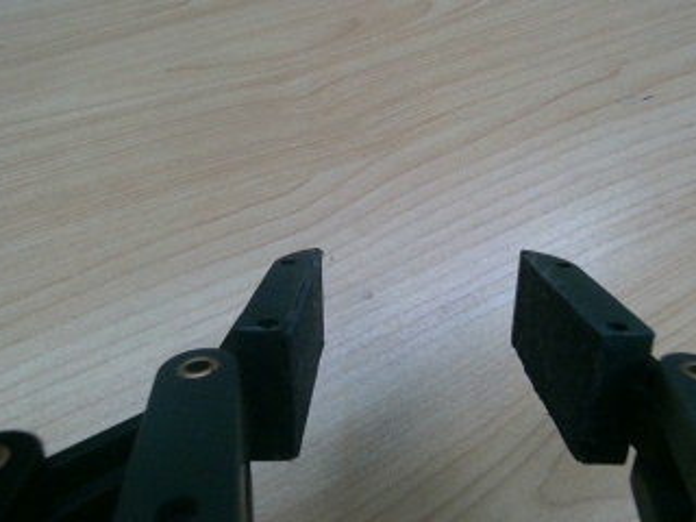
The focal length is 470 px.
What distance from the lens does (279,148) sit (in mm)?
196

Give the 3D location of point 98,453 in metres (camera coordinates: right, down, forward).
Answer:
(-0.034, 0.026, 0.066)

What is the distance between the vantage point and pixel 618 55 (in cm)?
22.3

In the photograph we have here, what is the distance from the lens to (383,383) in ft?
0.459

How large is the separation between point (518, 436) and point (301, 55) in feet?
0.636

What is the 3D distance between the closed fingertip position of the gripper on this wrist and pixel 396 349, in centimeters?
3.8

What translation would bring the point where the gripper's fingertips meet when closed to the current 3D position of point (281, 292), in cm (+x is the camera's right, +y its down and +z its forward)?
(-2.8, -0.2, -2.8)

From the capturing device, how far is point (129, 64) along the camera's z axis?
232 mm

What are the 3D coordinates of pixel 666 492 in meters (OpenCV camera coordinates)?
(0.042, 0.031, 0.060)

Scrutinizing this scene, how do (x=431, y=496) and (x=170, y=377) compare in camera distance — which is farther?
(x=431, y=496)

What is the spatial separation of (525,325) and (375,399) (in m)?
0.057

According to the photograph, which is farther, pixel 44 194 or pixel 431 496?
pixel 44 194

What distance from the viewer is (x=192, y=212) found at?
17.9 cm

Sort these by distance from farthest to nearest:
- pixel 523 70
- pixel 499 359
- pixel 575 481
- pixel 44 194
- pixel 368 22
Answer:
pixel 368 22, pixel 523 70, pixel 44 194, pixel 499 359, pixel 575 481

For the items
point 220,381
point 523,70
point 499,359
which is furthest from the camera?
point 523,70

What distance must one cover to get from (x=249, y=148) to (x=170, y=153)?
3.2 cm

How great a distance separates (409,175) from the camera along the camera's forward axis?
0.185 m

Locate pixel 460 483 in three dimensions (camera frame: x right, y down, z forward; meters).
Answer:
(0.030, 0.059, 0.124)

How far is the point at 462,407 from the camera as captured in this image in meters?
0.135

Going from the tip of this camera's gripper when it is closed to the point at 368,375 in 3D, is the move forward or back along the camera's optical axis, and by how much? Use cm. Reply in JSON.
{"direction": "forward", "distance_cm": 2.9}

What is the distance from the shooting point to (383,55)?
0.229 meters

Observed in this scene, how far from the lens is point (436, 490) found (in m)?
0.123

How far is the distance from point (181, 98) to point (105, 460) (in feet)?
0.605

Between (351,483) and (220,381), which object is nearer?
(220,381)

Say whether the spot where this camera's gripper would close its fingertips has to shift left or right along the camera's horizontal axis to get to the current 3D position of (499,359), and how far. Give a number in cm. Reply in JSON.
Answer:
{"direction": "right", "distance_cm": 3.0}

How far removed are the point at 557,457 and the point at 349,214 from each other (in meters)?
0.104

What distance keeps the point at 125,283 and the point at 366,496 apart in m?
0.105
